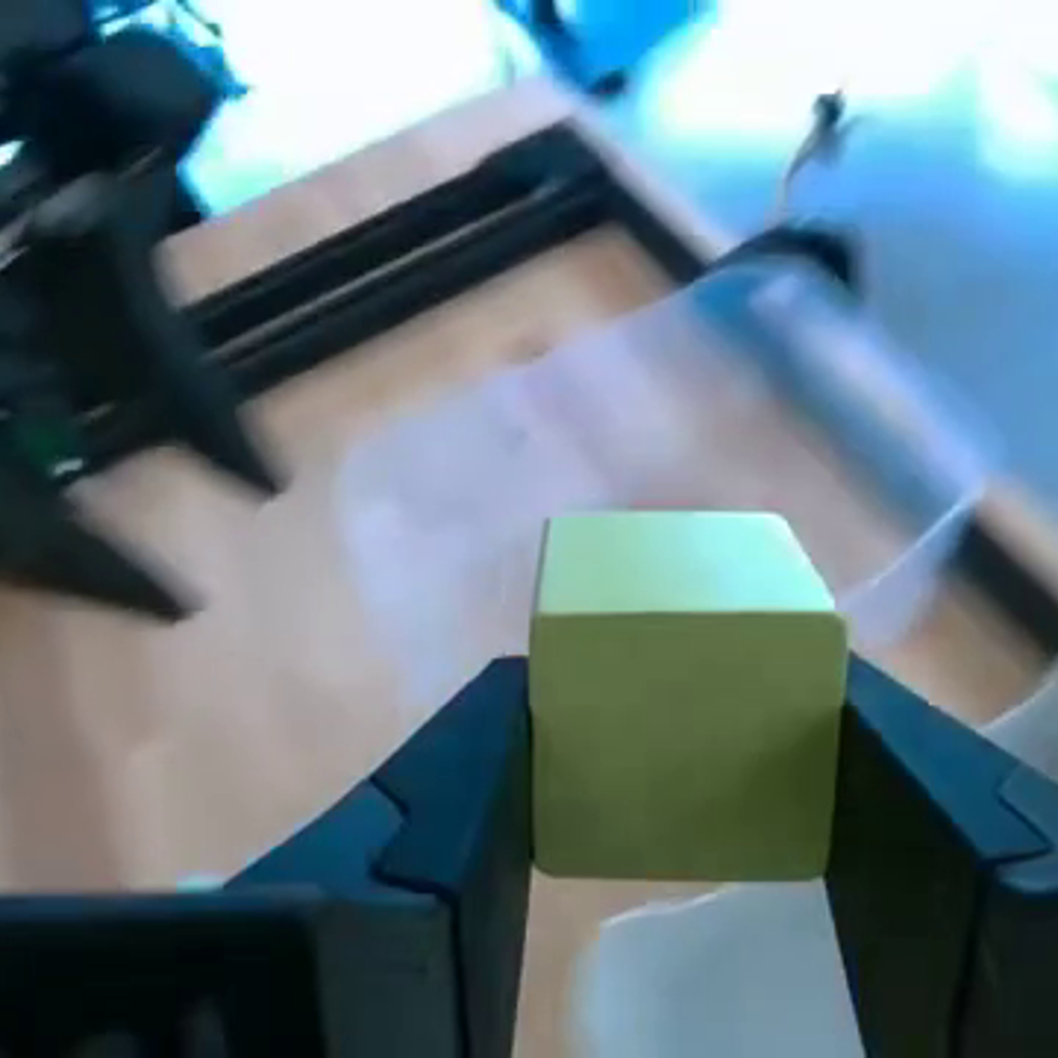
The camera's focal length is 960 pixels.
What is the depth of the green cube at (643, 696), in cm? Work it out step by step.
Real span ≈ 3.0 cm
Endpoints: (530, 696), (841, 696)
Span in pixels = 841 - 530 = 311 px
Distance = focal length · real span / span in pixels = 960 · 3.0 / 311 = 9.3 cm
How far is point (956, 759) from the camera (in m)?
0.077
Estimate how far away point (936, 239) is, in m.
1.797
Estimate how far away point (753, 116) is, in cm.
215.0
